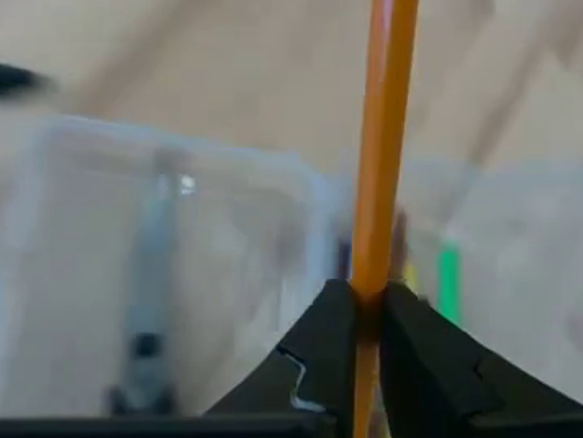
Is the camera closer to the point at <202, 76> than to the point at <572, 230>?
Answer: Yes.
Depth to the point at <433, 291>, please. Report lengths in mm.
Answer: It's roughly 268 millimetres from the lens.
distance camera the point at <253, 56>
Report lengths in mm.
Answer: It's roughly 266 millimetres from the lens.
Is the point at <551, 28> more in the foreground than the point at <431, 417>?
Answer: No.
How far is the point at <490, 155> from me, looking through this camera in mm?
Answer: It's roughly 294 millimetres from the lens.
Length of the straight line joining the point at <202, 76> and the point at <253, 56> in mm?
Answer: The distance is about 28 millimetres.
